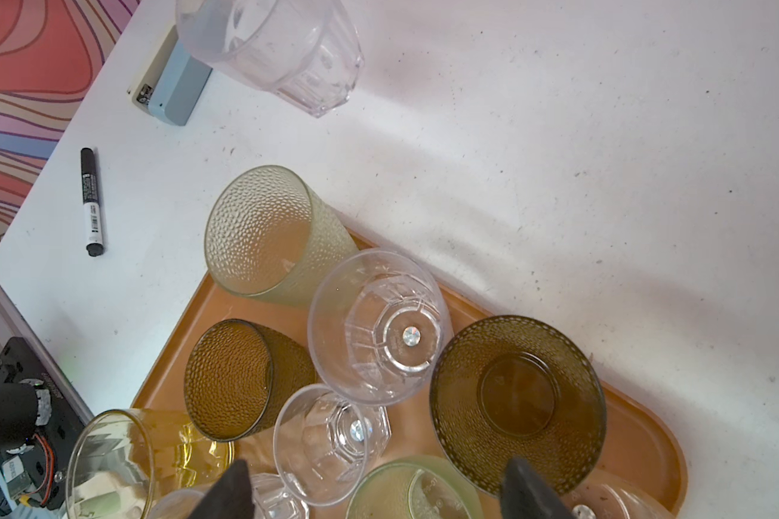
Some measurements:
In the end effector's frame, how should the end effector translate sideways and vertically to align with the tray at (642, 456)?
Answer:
Right: 0.164 m / down: 0.121 m
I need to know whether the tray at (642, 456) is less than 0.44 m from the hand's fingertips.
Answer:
Yes
